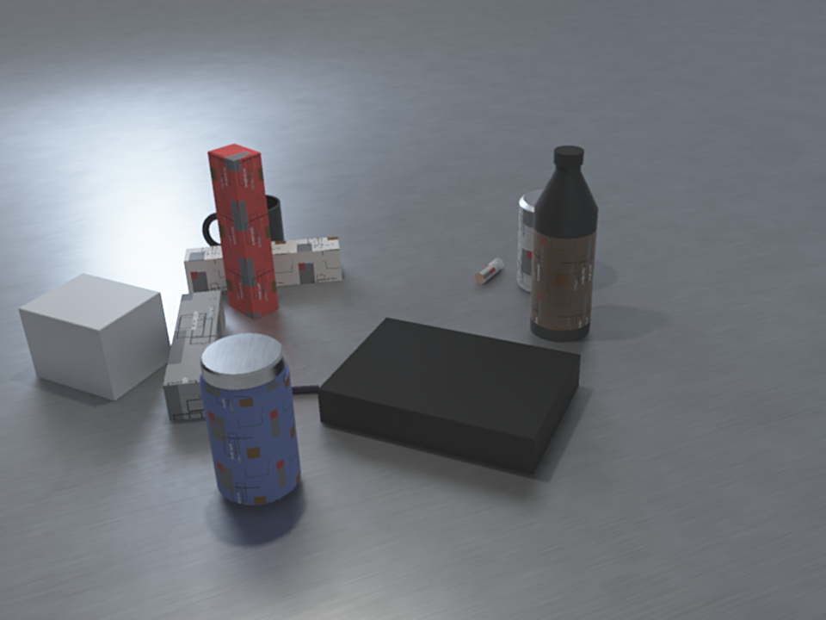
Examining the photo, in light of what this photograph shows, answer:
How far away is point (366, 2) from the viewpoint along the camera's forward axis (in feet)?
9.253

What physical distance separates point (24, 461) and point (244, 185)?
0.353 m

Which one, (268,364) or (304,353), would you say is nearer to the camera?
(268,364)

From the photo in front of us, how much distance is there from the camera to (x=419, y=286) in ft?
3.627

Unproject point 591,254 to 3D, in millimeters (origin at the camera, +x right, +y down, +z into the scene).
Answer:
(185, -58, 941)

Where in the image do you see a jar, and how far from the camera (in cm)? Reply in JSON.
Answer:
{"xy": [250, 418], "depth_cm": 71.2}

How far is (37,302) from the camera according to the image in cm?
92.0

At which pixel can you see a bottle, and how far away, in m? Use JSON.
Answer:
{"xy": [564, 251], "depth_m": 0.927}

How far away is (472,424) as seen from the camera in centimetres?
78.7

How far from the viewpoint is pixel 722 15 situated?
246.7 cm

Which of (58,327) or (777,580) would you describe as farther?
(58,327)

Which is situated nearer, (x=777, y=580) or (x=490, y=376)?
(x=777, y=580)

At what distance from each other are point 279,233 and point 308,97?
2.613ft

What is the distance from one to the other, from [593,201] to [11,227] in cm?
85.4

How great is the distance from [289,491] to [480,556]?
173 mm

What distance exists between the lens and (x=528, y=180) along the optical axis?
141.2cm

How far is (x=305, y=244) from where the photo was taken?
1.116m

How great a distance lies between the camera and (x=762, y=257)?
3.763 feet

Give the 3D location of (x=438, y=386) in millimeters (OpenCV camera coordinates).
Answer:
(24, 71, 841)
